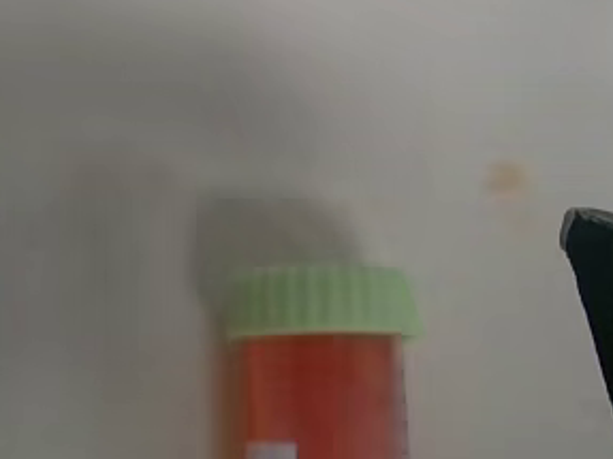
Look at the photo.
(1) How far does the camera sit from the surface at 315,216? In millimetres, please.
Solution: 170 millimetres.
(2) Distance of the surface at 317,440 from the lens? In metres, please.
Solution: 0.142 metres.
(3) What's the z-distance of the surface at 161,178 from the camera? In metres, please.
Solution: 0.163 metres.
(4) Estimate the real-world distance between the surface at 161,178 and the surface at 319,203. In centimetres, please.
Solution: 3.2 centimetres.
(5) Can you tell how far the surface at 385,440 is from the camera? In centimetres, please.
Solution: 14.4 centimetres.
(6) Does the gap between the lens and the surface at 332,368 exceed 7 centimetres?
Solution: Yes.
